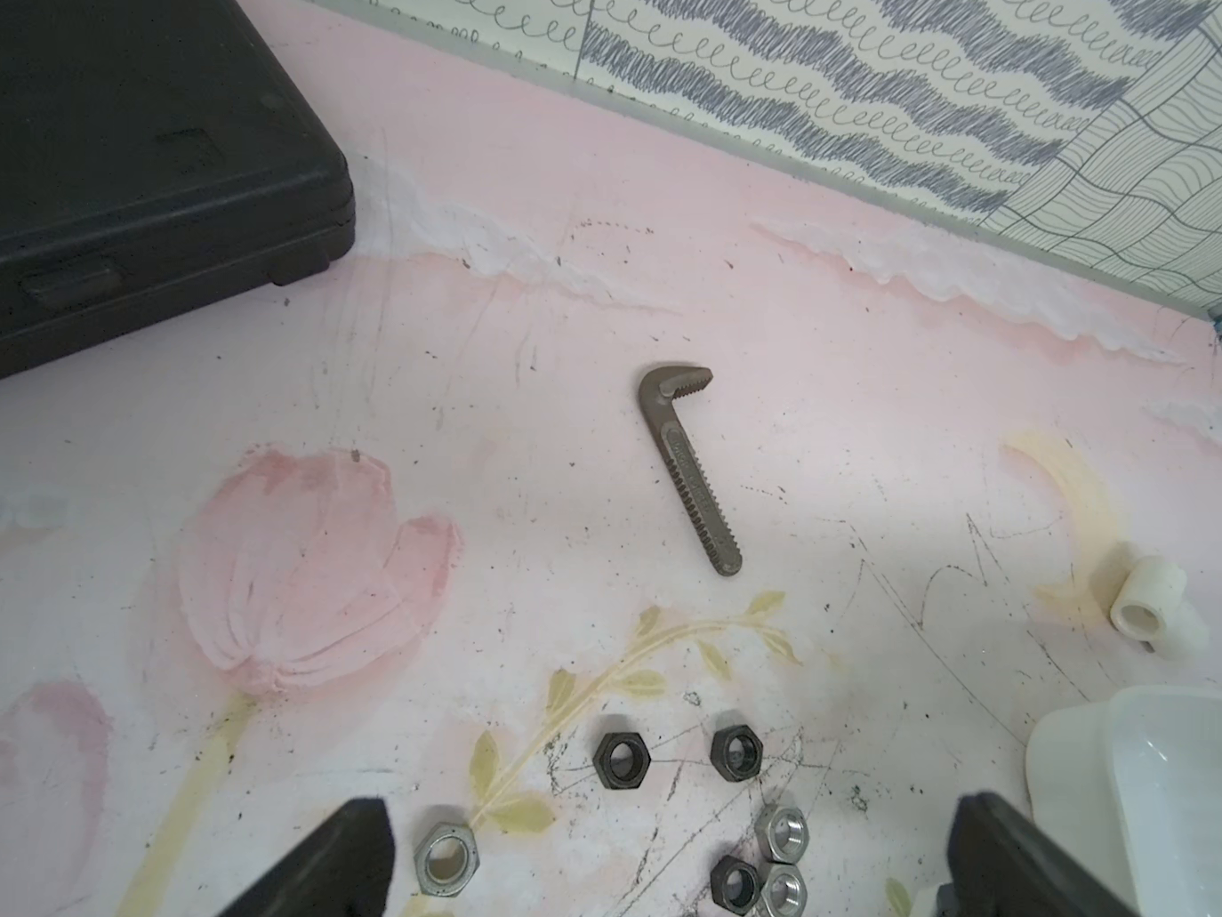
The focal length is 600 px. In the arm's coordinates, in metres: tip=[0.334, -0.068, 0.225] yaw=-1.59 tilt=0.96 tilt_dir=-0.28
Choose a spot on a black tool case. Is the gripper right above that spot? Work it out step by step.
Black tool case: at (61, 183)
Where the gripper would land: (509, 808)
Error right in the image ≈ -0.217 m
Error up in the image ≈ 0.221 m
Image right, in the arm's axes = (cos(yaw), sin(yaw)) = (cos(-1.59), sin(-1.59)) = (-0.019, -1.000)
Image up, in the arm's axes = (-sin(yaw), cos(yaw)) = (1.000, -0.019)
Move = error right × image right + error up × image up = -0.217 × (-0.019, -1.000) + 0.221 × (1.000, -0.019) = (0.225, 0.213) m
Target = tip + move = (0.334, -0.068) + (0.225, 0.213) = (0.559, 0.145) m
Length of the move = √(0.225² + 0.213²) = 0.310 m
Lined up (within 0.02 m)? 0.310 ≥ 0.02, so no
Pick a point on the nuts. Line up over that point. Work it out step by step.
Nuts: at (622, 764)
Where the gripper would land: (509, 808)
Error right in the image ≈ 0.056 m
Error up in the image ≈ 0.019 m
Image right, in the arm's axes = (cos(yaw), sin(yaw)) = (cos(-1.59), sin(-1.59)) = (-0.019, -1.000)
Image up, in the arm's axes = (-sin(yaw), cos(yaw)) = (1.000, -0.019)
Move = error right × image right + error up × image up = 0.056 × (-0.019, -1.000) + 0.019 × (1.000, -0.019) = (0.018, -0.056) m
Target = tip + move = (0.334, -0.068) + (0.018, -0.056) = (0.352, -0.124) m
Length of the move = √(0.018² + (-0.056)²) = 0.059 m
Lined up before moving (within 0.02 m)? 0.059 ≥ 0.02, so no
